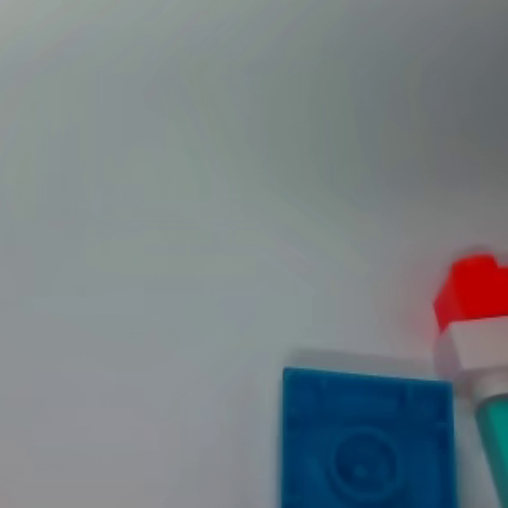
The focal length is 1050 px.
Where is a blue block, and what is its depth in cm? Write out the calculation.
Location: (369, 463)
Opposite edges: (280, 465), (454, 470)
Apparent span = √((454 - 280)² + (470 - 465)²) = 174 px
Real span ≈ 3.1 cm
Depth = focal length × real span / apparent span = 1050 × 3.1 / 174 = 18.7 cm
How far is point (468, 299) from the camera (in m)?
0.21
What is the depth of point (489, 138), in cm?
23.9
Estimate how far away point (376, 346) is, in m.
0.22
